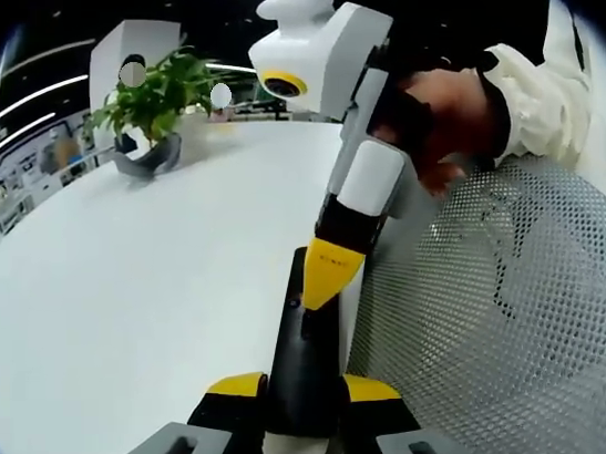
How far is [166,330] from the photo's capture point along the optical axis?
0.464ft

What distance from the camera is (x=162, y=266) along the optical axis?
20.3cm

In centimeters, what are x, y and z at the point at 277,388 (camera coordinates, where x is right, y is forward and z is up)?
(-1.3, 9.4, -7.8)

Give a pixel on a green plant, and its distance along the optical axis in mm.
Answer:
(155,101), 418 mm

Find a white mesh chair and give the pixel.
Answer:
(493, 351)

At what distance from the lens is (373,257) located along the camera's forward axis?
0.212 metres

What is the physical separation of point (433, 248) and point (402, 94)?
11.5 centimetres

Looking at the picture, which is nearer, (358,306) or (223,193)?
(358,306)

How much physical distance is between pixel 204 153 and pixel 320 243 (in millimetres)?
609

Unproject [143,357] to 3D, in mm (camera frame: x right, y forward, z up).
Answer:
(-115, 119, -88)

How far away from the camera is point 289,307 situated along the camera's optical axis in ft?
0.485

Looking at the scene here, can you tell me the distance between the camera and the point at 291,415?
8.0cm

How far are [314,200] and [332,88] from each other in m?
0.223

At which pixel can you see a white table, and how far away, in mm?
(137,306), 157 mm

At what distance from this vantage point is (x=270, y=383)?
10.4cm

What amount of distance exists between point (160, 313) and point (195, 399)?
8.1cm

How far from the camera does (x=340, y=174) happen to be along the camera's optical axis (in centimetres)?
9.3

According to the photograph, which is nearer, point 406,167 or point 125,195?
point 406,167

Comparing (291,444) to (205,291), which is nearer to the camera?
(291,444)

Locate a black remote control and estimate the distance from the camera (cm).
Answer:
(304, 361), 11.4 cm

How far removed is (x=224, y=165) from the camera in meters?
0.492
